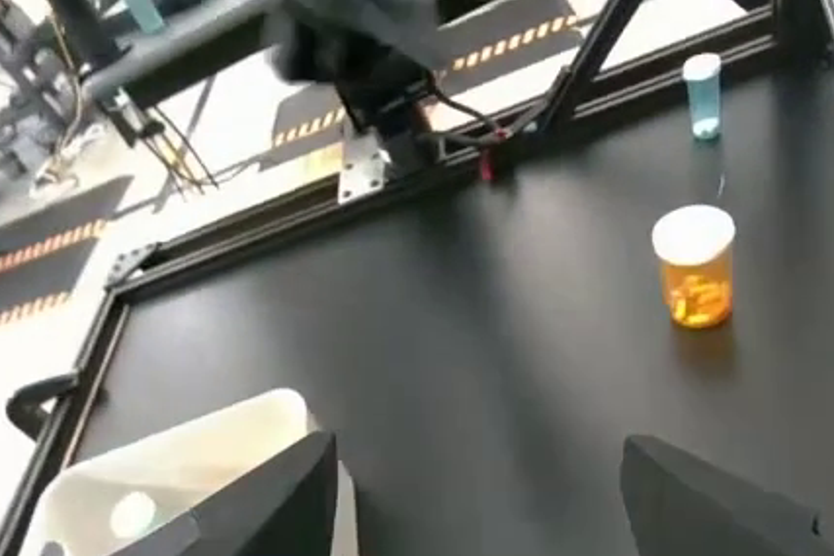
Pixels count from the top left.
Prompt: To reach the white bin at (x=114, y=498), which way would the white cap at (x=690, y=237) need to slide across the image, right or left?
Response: left

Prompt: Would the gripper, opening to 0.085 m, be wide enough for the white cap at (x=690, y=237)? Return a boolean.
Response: True

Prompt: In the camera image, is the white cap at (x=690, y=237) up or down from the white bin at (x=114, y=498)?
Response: up

